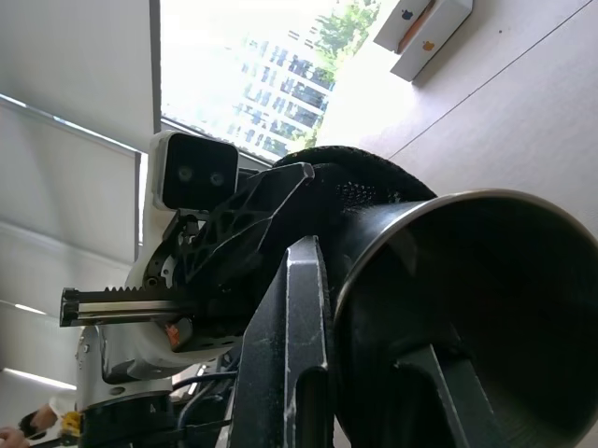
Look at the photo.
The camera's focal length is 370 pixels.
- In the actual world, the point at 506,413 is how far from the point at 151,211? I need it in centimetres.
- Close to 16 cm.
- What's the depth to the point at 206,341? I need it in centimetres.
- Somewhere near 14 cm.
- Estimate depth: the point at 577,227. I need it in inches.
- Close to 3 in.
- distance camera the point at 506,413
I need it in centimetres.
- 9 cm from the camera.
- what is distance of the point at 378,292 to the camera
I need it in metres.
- About 0.06 m from the camera.
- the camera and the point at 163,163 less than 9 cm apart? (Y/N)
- N
